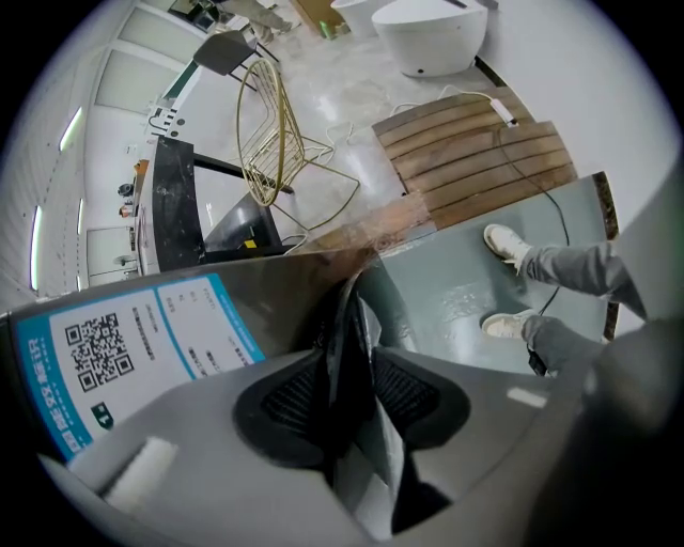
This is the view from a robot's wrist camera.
(1) Depth of the surface at (208, 222) minus depth of the surface at (251, 274), in millimeters? Just the number.
Solution: 1400
(2) Depth of the surface at (397, 159) minus depth of the surface at (465, 270), in millimeters? Just the number.
Solution: 173
(3) Depth of the surface at (250, 204) minus depth of the surface at (375, 216), in millimeters? Just the number.
Solution: 141
(4) distance from camera to the surface at (220, 283), in millimeters? Just the number.
Solution: 82
(5) Measure the surface at (251, 274) to the surface at (220, 283), straight line. (in millimeters) Just the number.
Solution: 28
